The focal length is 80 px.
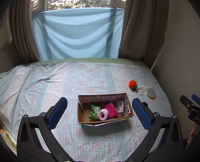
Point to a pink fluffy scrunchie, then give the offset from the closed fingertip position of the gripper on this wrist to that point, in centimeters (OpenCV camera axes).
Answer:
(103, 114), offset (2.1, 19.7, 29.5)

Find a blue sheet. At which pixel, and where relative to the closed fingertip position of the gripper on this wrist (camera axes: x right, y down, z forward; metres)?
(77, 35), offset (-0.291, -0.572, 0.738)

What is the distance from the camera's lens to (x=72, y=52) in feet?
3.43

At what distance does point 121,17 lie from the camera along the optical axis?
739 mm

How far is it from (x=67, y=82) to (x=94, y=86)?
9.08 inches

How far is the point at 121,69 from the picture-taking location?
794 mm

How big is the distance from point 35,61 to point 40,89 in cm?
62.2

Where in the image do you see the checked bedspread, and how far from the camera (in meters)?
(50, 87), 0.573 meters

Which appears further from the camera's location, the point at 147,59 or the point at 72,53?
the point at 72,53

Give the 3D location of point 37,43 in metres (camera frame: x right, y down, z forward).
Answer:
(-0.956, -0.511, 0.807)

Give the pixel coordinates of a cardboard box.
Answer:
(104, 121)

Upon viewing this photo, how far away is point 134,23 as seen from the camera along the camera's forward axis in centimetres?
61.8

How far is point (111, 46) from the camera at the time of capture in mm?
1046

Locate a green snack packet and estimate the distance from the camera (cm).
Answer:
(95, 111), 43.8 cm

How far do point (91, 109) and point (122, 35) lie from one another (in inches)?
32.83

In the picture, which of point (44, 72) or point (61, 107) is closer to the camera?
point (61, 107)

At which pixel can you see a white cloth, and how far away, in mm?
[119, 106], 493 mm

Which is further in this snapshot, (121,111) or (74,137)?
(121,111)

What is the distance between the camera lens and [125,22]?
2.149 ft

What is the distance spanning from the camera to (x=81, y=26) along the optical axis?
79.4 cm

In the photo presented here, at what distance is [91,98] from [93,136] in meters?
0.26

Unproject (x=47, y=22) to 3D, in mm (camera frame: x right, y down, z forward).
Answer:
(-690, -711, 639)

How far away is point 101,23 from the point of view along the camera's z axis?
2.609 feet
